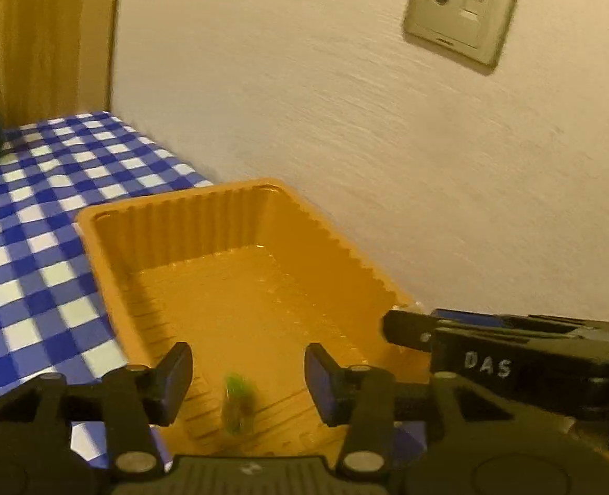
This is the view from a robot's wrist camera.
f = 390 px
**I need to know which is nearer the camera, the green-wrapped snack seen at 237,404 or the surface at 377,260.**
green-wrapped snack seen at 237,404

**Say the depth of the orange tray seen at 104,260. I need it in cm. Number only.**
25.3

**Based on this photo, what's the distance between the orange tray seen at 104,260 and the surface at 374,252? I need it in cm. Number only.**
24.9

